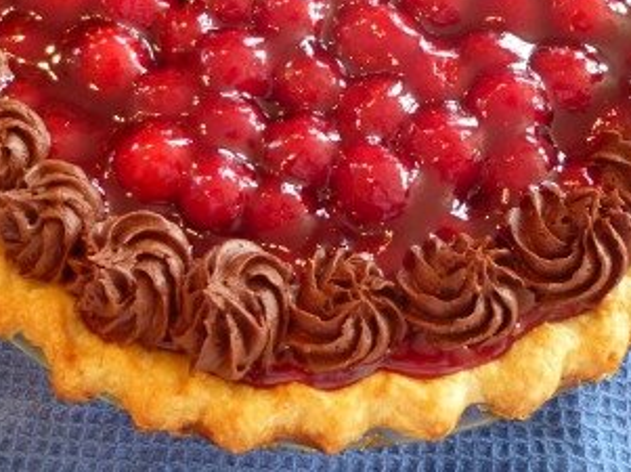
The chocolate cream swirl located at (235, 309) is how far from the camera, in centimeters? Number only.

39.0

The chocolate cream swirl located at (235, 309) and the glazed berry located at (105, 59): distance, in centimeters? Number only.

8.3

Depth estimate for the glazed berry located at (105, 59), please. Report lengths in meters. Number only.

0.435

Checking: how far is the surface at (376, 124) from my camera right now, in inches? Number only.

16.8

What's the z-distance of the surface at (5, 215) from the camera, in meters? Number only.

0.405

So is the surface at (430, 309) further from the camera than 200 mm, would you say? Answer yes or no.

Yes

